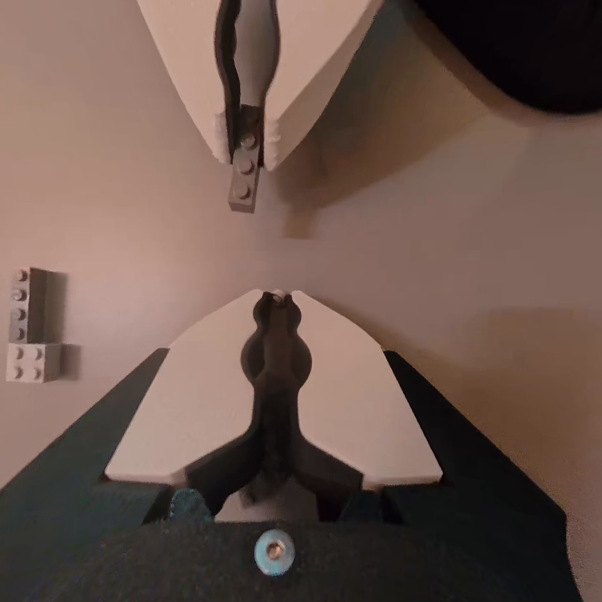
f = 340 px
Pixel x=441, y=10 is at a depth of 15 cm.
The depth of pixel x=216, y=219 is 15 cm.
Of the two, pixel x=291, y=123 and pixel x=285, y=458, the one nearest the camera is pixel x=291, y=123.
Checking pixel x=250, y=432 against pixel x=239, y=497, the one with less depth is pixel x=250, y=432.
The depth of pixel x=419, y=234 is 15 cm.
